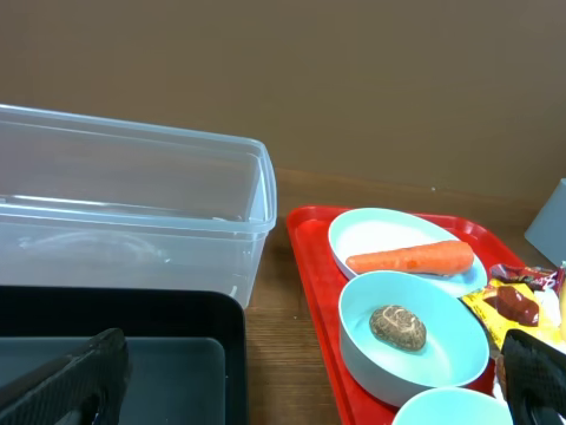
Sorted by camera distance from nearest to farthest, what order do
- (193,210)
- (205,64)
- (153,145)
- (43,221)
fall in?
(43,221), (153,145), (193,210), (205,64)

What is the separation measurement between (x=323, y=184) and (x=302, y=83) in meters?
0.155

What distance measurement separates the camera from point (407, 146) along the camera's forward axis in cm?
62.6

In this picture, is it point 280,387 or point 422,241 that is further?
point 422,241

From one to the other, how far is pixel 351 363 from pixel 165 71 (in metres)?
0.458

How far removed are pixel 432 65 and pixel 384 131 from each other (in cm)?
12.0

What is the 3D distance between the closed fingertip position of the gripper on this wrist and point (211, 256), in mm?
206

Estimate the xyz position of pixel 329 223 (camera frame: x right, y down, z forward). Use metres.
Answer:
(0.061, 0.014, 0.491)

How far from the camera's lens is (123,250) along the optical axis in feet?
0.923

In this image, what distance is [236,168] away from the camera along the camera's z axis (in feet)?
1.445

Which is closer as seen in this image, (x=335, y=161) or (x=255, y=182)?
(x=255, y=182)

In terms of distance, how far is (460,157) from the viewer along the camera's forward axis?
25.24 inches

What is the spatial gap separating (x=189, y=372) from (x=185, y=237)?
0.097 metres

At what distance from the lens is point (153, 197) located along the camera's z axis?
0.449 metres

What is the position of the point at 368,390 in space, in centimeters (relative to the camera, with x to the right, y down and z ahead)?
(6.3, 13.1, 27.5)

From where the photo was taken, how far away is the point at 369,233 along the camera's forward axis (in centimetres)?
48.0

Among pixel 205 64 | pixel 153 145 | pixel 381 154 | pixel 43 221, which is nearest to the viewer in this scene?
pixel 43 221

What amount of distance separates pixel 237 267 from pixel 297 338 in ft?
0.271

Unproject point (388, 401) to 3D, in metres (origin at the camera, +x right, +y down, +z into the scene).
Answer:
(0.077, 0.137, 0.270)

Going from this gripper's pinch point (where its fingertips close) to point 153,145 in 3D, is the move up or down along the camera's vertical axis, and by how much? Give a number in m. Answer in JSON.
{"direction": "up", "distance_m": 0.105}

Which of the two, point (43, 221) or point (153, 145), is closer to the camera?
point (43, 221)

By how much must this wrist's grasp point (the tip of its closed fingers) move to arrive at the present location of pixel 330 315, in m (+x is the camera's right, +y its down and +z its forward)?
(0.036, 0.061, 0.253)

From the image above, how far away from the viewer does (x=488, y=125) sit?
2.018 ft

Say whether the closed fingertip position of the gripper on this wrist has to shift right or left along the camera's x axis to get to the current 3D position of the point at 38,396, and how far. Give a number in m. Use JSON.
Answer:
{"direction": "left", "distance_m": 0.050}

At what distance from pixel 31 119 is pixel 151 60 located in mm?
192

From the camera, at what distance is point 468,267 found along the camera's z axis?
0.412 meters

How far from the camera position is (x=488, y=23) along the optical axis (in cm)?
53.4
